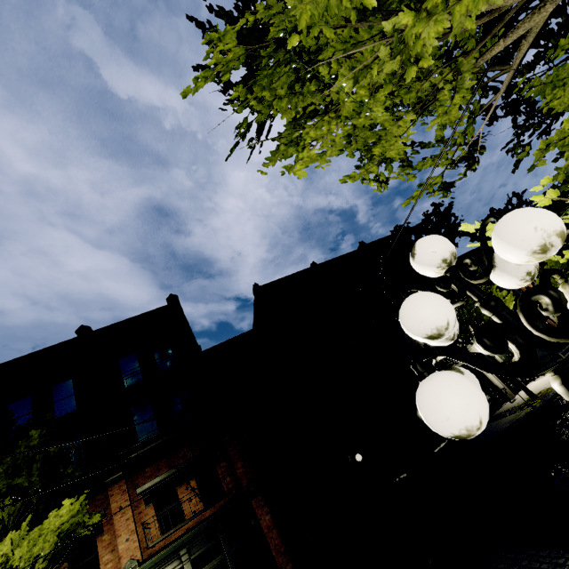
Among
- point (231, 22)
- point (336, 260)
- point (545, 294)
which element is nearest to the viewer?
point (545, 294)

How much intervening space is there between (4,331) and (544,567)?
106329 mm

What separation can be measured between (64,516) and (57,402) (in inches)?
278

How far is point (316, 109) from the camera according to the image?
10.9 feet

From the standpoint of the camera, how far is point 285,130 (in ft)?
11.4

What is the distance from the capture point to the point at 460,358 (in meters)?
1.26

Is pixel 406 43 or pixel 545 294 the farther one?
pixel 406 43

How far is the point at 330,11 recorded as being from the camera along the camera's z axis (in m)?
2.05

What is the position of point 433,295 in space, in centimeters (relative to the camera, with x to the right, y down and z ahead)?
(70, 5, 134)

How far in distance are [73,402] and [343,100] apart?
18.0 m

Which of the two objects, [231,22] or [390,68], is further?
[231,22]

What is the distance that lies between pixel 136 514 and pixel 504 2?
17187 millimetres

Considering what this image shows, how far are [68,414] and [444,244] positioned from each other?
18.2 m

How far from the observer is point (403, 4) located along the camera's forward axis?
2301 millimetres

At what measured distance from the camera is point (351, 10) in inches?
79.7

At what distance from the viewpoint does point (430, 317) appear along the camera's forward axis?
1.29 meters

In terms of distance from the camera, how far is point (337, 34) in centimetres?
257

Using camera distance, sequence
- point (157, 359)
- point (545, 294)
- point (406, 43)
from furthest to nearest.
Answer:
1. point (157, 359)
2. point (406, 43)
3. point (545, 294)

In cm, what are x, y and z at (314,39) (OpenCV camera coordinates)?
(25, -210, 244)

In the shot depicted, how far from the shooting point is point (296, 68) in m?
2.78

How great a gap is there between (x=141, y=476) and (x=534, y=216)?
16.4 m

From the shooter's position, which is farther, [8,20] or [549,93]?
[8,20]

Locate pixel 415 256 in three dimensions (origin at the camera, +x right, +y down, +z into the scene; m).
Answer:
(0.77, -0.16, 1.66)
